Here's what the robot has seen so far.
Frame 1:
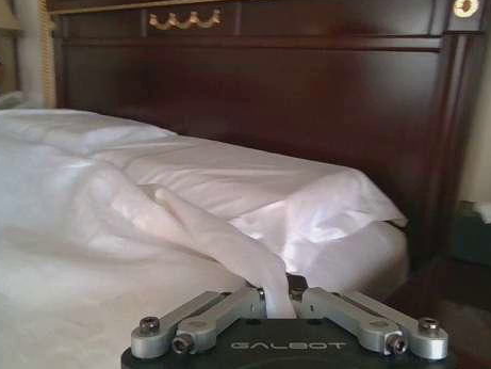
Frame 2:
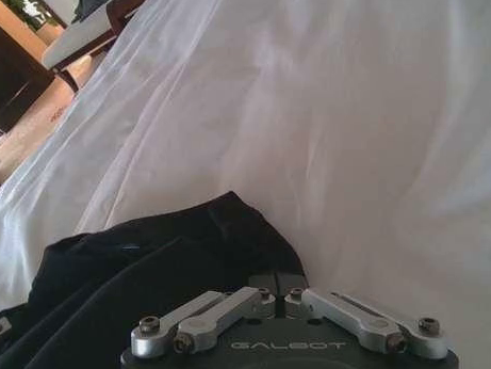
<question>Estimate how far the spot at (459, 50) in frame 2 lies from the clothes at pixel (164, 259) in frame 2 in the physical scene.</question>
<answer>~21 centimeters</answer>
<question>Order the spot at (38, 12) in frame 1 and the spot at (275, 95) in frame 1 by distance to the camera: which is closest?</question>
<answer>the spot at (275, 95) in frame 1</answer>
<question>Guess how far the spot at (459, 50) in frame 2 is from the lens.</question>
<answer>~24 centimeters</answer>
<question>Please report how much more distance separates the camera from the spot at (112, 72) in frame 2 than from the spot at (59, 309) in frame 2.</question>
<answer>~42 centimeters</answer>
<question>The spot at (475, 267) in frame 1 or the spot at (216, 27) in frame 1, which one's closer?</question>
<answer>the spot at (475, 267) in frame 1</answer>
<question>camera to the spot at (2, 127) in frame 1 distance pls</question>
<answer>~159 centimeters</answer>
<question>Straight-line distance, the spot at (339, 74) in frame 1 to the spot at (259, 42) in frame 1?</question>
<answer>~29 centimeters</answer>
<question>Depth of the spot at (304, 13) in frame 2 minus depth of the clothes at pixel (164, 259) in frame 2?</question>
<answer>~15 centimeters</answer>
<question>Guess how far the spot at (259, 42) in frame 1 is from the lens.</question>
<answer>~123 centimeters</answer>
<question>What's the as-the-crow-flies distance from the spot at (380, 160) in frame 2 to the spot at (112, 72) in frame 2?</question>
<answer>~57 centimeters</answer>
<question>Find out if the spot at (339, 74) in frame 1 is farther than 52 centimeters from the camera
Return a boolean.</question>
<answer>true</answer>
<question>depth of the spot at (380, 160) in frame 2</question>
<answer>~22 centimeters</answer>
